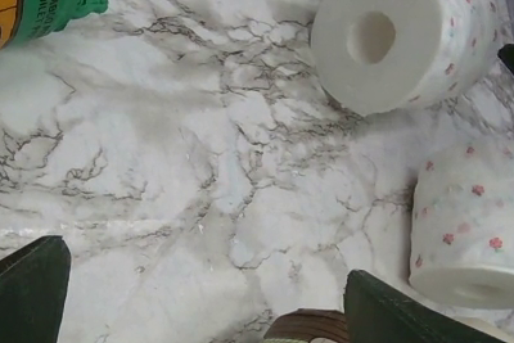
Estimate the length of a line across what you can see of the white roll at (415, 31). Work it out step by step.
Real size ≈ 14.9 cm
Edges: (311, 44), (497, 22)
Apparent size = √((497 − 311)² + (44 − 22)²) = 187 px
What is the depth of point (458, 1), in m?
0.357
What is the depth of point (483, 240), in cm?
38.8
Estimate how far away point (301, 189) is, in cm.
38.2
